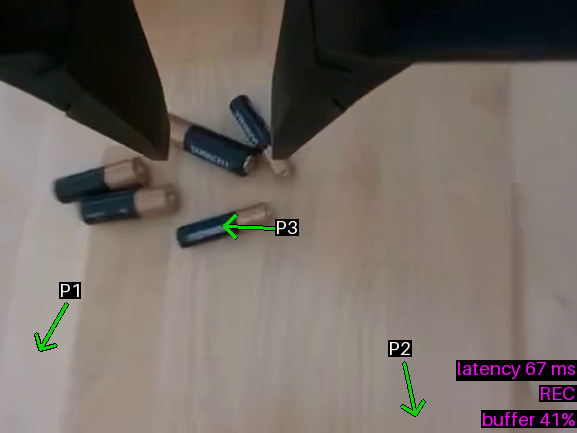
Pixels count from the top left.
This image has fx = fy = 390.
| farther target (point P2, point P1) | point P1 |
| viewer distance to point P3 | 158 millimetres |
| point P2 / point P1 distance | 172 millimetres |
